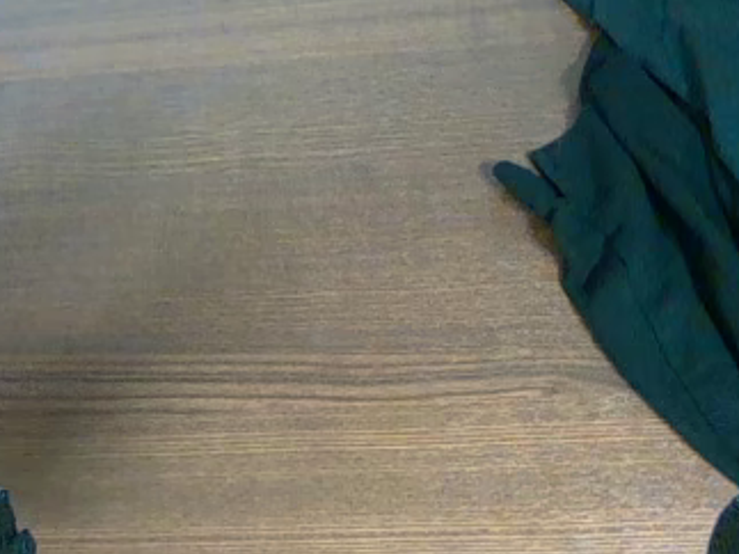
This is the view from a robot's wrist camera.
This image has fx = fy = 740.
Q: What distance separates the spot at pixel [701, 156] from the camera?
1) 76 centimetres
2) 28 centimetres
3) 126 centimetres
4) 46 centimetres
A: 4) 46 centimetres
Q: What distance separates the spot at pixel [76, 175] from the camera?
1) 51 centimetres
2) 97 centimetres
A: 1) 51 centimetres
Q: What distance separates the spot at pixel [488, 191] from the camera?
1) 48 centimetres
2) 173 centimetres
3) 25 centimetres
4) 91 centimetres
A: 1) 48 centimetres
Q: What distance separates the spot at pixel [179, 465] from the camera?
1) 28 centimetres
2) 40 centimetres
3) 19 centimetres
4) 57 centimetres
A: 2) 40 centimetres
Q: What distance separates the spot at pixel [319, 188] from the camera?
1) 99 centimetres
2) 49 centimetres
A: 2) 49 centimetres
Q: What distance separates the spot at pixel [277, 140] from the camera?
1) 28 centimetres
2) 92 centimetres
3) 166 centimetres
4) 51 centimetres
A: 4) 51 centimetres
